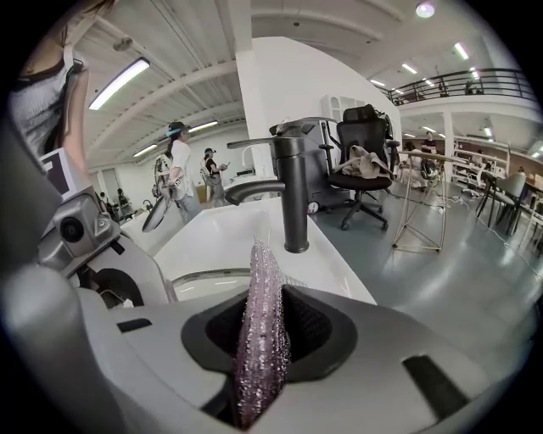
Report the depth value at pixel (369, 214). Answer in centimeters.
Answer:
103.0 centimeters
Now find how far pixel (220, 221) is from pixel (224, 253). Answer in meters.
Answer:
0.187 meters
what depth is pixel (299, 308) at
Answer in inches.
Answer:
3.0 inches
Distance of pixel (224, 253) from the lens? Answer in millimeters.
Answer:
253 millimeters
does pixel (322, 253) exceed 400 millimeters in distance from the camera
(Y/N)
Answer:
N
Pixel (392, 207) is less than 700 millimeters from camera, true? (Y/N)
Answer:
N
